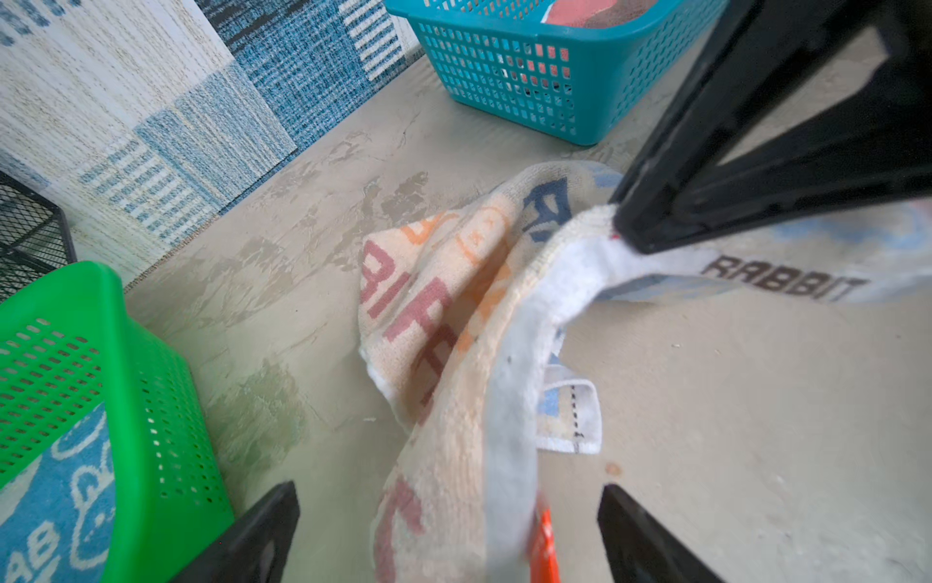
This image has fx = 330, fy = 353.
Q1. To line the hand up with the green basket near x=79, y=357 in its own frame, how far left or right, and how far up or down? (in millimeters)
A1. 288 left, 78 down

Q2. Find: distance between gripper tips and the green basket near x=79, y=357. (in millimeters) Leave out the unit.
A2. 333

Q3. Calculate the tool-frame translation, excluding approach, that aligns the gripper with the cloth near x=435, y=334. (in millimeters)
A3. 5 left, 22 down

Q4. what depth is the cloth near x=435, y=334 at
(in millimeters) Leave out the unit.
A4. 187

